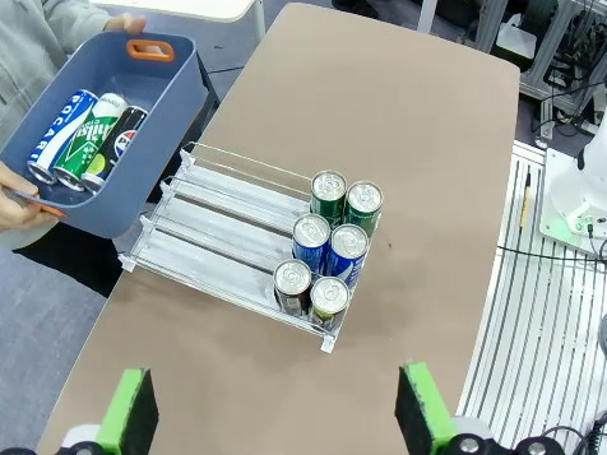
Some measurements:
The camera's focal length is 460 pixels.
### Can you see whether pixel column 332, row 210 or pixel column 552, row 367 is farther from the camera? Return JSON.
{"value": "pixel column 552, row 367"}

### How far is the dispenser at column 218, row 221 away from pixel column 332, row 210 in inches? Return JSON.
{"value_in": 8.6}

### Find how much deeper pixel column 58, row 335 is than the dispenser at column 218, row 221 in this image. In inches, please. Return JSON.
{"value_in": 30.7}

